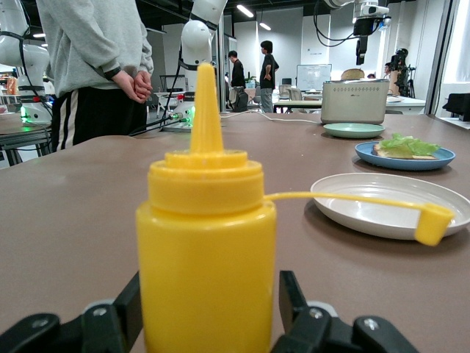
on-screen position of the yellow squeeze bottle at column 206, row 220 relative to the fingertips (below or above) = above
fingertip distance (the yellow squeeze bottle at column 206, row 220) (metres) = 0.077
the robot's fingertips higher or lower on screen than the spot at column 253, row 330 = higher
